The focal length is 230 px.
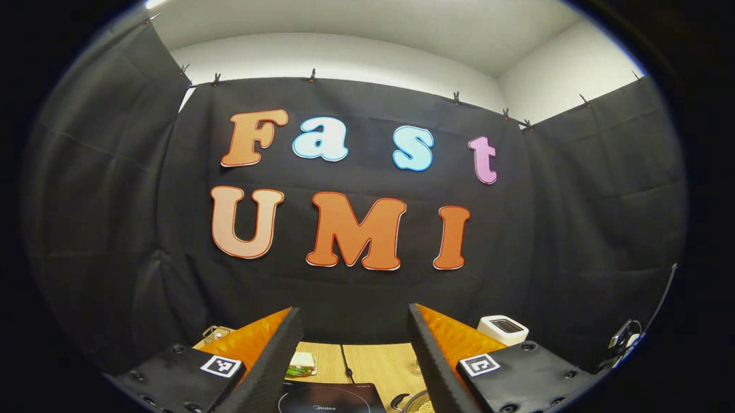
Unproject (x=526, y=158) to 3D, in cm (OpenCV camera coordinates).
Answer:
(88.0, -29.7, 97.7)

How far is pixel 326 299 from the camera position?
0.794 metres

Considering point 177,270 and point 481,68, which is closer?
point 177,270

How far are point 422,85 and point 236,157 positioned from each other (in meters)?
1.634

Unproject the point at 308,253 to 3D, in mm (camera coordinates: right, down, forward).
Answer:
(-218, 200, 800)

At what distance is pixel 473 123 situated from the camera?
3.275 ft

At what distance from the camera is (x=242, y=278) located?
0.746m

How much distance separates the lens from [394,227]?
85.2 centimetres

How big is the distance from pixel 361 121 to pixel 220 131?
0.643 metres

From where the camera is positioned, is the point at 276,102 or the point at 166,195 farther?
the point at 276,102

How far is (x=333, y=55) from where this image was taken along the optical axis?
4.933 feet

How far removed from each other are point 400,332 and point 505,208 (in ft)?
2.634

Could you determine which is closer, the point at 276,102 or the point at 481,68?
the point at 276,102

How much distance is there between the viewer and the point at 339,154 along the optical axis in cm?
86.5

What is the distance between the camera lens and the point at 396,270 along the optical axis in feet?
2.759

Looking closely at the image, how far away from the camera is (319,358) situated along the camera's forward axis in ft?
1.974

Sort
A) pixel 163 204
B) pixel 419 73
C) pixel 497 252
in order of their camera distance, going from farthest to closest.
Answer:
pixel 419 73, pixel 497 252, pixel 163 204

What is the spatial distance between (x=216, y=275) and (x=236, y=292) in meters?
0.116

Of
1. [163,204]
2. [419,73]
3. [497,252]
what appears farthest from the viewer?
[419,73]

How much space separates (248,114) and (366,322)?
3.786ft

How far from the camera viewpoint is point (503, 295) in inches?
30.44

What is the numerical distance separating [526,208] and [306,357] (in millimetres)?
1201

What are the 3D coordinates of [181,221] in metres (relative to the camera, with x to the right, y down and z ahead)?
(-0.767, 0.073, 0.689)
